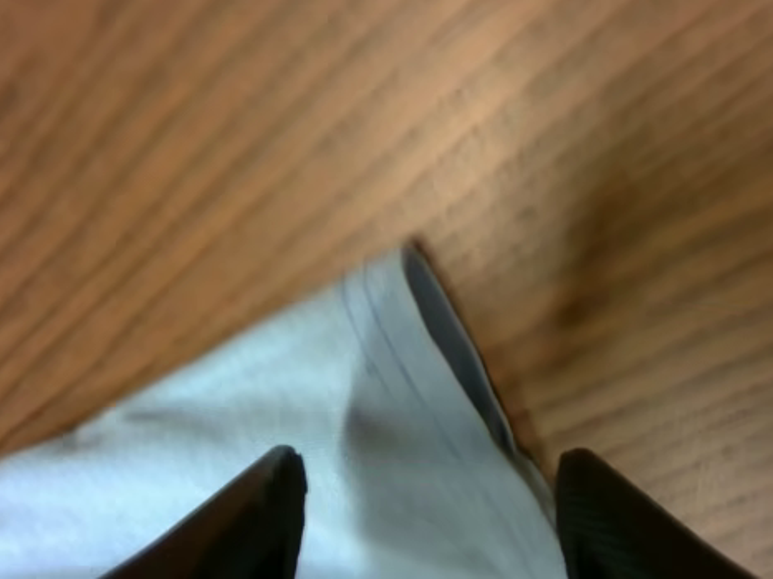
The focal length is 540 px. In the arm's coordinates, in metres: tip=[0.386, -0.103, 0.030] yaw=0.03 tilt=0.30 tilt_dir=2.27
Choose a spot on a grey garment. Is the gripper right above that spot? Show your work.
Grey garment: at (331, 382)
Going straight down, the gripper lands at: (457, 394)
Error right in the image ≈ -0.032 m
Error up in the image ≈ 0.000 m
Image right, in the arm's axes = (cos(yaw), sin(yaw)) = (cos(0.03), sin(0.03)) = (1.000, 0.030)
Image up, in the arm's axes = (-sin(yaw), cos(yaw)) = (-0.030, 1.000)
Move = error right × image right + error up × image up = -0.032 × (1.000, 0.030) + 0.000 × (-0.030, 1.000) = (-0.032, -0.001) m
New position = tip + move = (0.386, -0.103) + (-0.032, -0.001) = (0.354, -0.104) m
Length of the move = √((-0.032)² + (-0.001)²) = 0.032 m
Lined up (within 0.02 m)? 0.032 ≥ 0.02, so no
